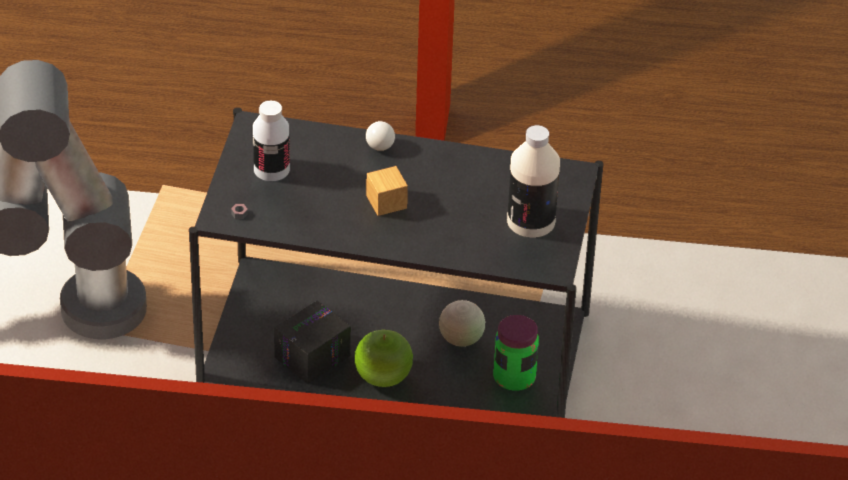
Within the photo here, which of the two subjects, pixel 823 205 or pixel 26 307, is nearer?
pixel 26 307

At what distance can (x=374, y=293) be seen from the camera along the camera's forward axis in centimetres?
399.6

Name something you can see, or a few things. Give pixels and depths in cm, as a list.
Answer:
- bottle (533, 185): 360.8 cm

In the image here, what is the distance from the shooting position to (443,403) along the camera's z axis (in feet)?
12.600

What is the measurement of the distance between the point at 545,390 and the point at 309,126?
1.655 feet

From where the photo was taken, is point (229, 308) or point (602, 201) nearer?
point (229, 308)

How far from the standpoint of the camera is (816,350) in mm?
3951

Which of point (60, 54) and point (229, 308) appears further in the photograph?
point (60, 54)

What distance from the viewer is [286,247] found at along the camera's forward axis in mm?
3658

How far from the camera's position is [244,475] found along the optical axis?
11.269 feet

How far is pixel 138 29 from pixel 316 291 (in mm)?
1996

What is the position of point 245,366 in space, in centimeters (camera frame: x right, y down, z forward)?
(-25.6, 18.1, 388.3)

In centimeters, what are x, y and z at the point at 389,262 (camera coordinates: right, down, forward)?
(-4.6, 3.0, 364.0)

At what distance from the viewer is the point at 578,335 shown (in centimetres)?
394.4

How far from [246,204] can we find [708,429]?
2.397 ft

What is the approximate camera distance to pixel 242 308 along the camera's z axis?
3.967m

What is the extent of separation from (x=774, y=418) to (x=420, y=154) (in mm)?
630

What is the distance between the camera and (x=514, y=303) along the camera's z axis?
3988mm
